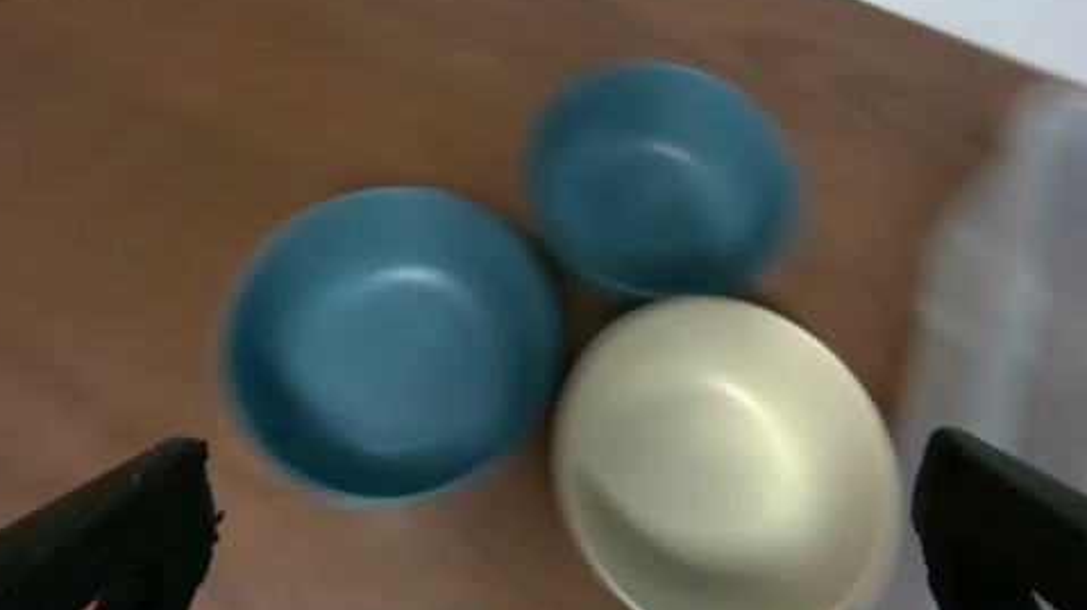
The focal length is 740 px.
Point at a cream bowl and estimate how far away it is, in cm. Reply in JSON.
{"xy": [722, 447], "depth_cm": 42.4}
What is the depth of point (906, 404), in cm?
45.2
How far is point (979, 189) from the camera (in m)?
0.544
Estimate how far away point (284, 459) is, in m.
0.350
